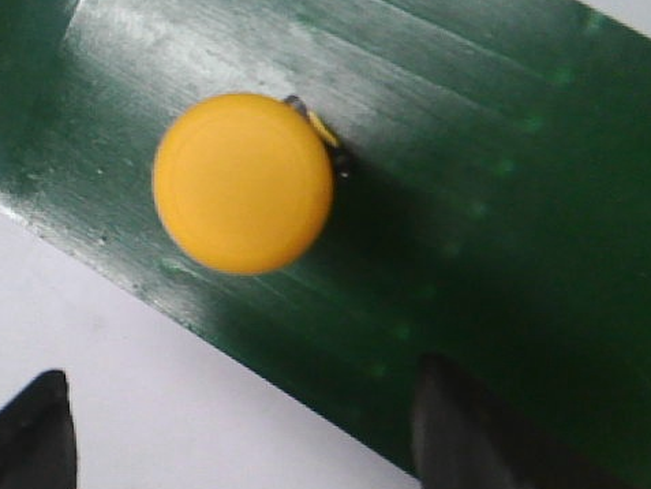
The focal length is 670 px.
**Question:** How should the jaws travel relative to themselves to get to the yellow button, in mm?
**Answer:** 2 mm left, 33 mm up, 36 mm forward

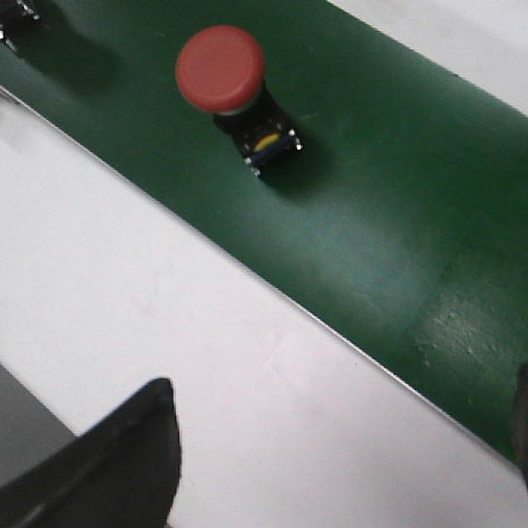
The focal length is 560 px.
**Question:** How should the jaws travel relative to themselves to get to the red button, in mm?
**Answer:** 54 mm left, 65 mm up, 152 mm forward

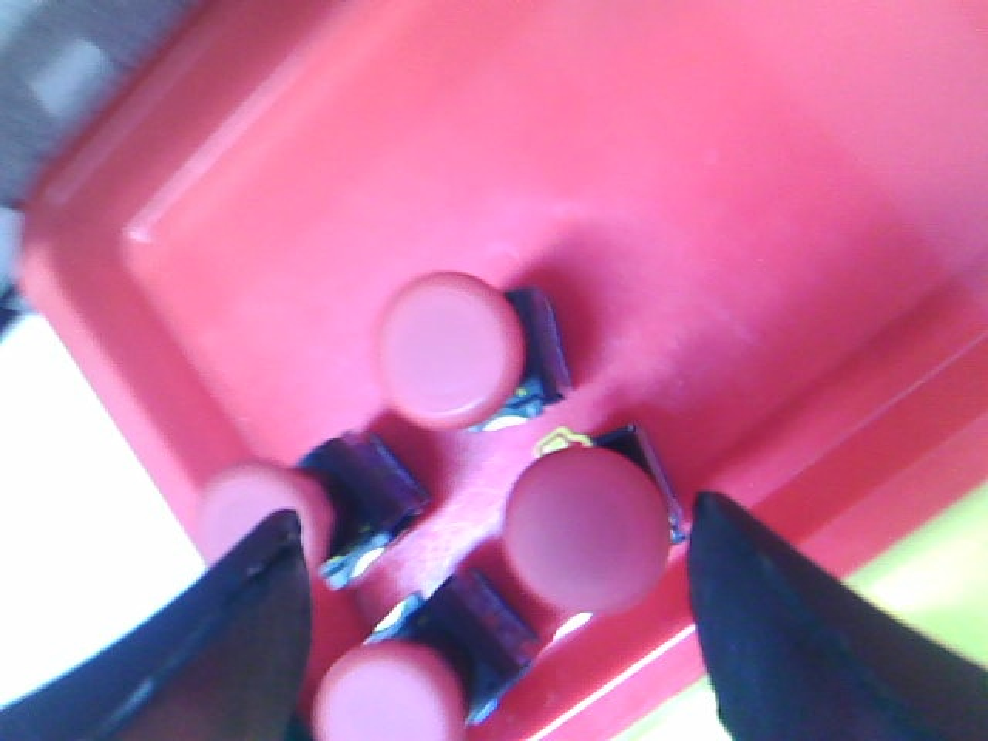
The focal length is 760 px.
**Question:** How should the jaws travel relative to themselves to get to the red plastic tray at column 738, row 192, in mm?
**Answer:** 73 mm right, 35 mm up, 141 mm forward

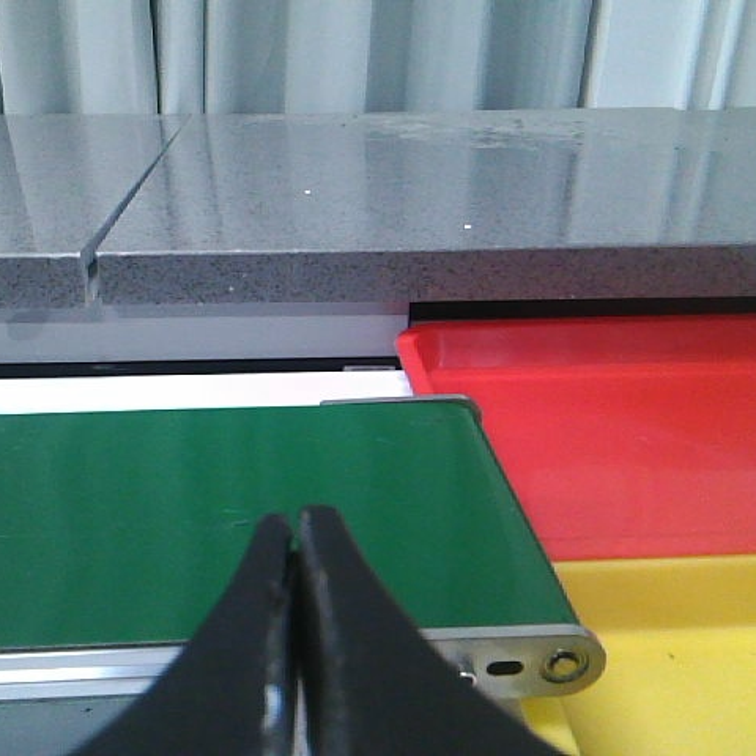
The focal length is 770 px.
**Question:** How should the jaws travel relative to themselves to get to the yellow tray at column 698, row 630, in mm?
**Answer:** 171 mm right, 156 mm down, 178 mm forward

